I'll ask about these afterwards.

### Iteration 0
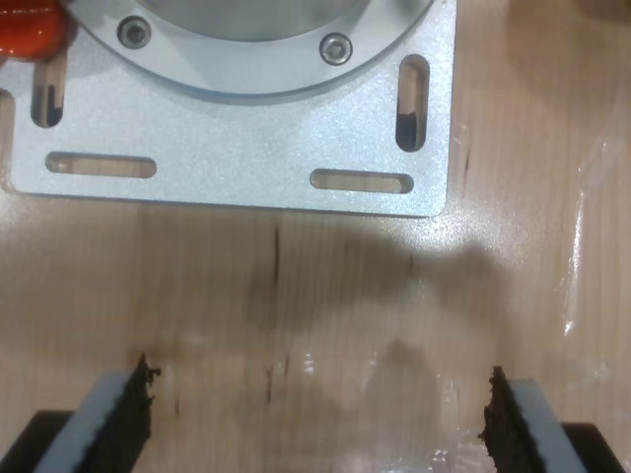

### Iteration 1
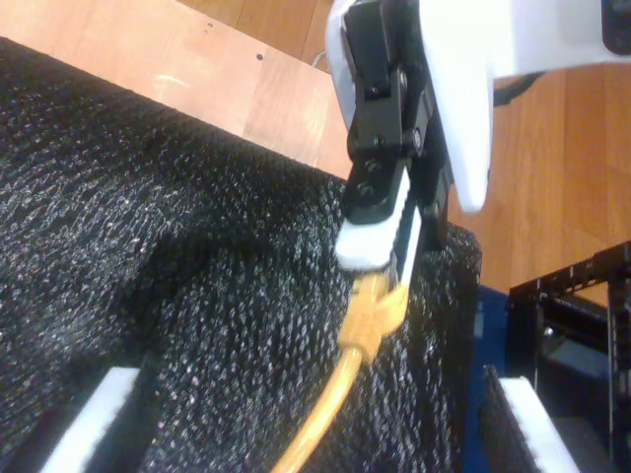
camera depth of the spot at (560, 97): 2135 mm
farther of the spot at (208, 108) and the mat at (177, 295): The spot at (208, 108)

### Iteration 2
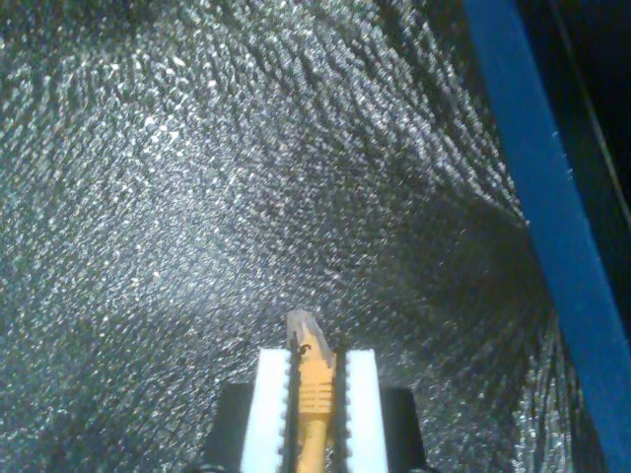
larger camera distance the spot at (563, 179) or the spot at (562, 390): The spot at (563, 179)
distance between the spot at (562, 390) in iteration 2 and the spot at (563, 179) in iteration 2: 166 mm
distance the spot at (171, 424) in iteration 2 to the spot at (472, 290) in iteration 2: 208 mm
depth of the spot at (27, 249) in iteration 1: 420 mm
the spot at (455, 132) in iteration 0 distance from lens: 186 mm
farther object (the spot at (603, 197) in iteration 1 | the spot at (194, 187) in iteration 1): The spot at (603, 197) in iteration 1
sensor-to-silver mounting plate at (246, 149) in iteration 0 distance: 174 mm
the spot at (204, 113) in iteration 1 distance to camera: 634 mm
